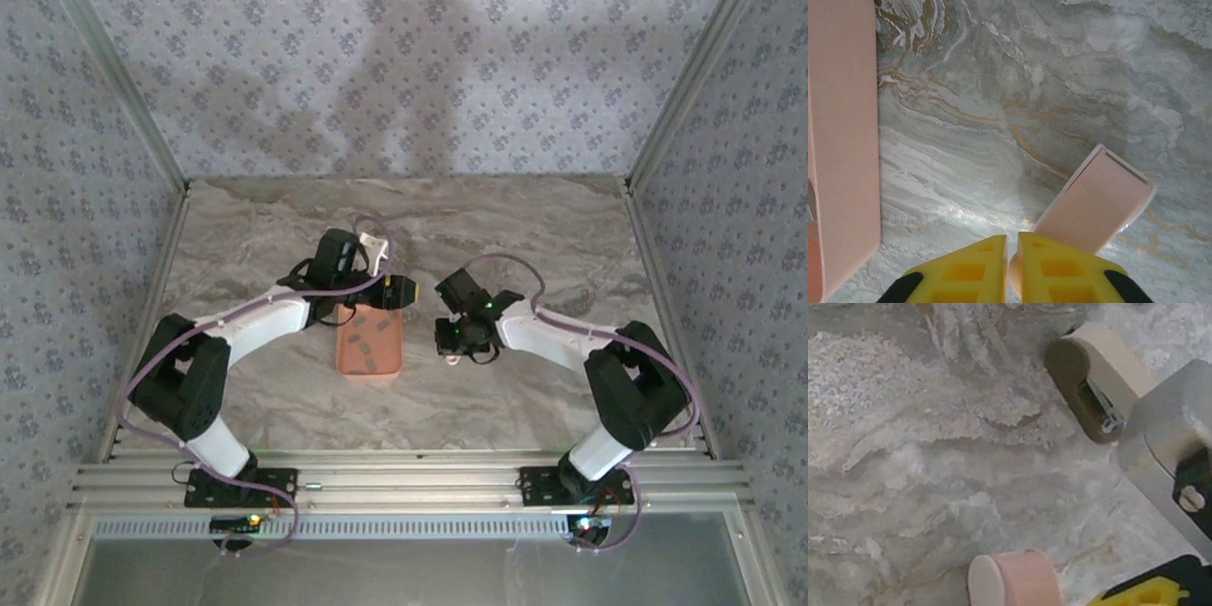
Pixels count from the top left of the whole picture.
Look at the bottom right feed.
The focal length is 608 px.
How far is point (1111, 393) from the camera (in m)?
0.312
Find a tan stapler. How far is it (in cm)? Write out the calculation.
Location: (1095, 382)
Edge pixels: (1065, 401), (1135, 359)
Span in pixels = sqrt((1135 - 1065)**2 + (401 - 359)**2) = 82 px
Physical span ~ 4.2 cm
Depth = focal length * physical span / span in pixels = 608 * 4.2 / 82 = 31.1 cm
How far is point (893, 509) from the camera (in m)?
0.248
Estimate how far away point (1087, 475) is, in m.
0.323
